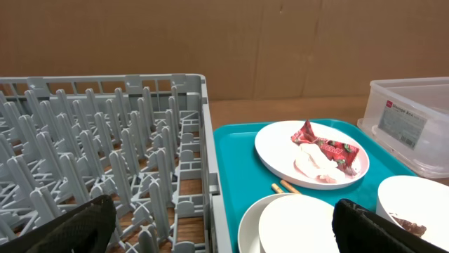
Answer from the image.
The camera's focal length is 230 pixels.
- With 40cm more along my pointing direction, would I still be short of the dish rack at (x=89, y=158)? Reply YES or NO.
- NO
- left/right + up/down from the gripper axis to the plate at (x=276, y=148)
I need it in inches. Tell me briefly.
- The gripper should go 3.5in to the right and 5.3in down.
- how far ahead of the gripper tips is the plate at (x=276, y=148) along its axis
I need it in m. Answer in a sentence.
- Only counting the approach direction, the plate at (x=276, y=148) is forward of the fingertip plane by 0.269m.
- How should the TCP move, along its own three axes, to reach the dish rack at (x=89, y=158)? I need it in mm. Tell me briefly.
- You'd move 190mm to the left, 107mm down and 195mm forward.
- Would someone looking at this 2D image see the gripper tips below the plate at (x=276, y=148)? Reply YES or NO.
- YES.
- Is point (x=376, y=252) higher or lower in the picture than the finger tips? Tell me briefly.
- Point (x=376, y=252) is lower in the picture.
